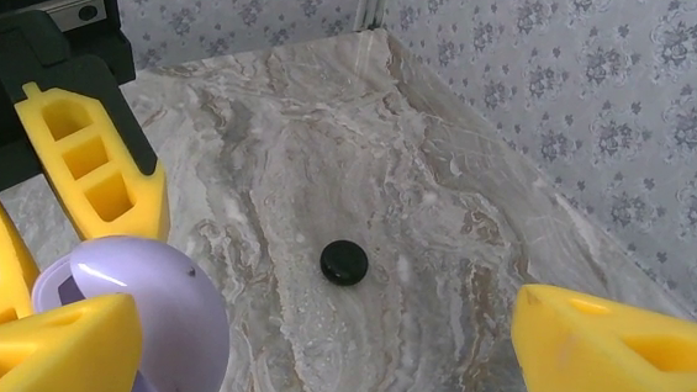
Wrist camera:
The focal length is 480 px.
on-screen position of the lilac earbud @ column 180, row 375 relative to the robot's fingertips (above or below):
Below.
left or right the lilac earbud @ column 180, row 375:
Left.
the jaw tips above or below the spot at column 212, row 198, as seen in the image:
Below.
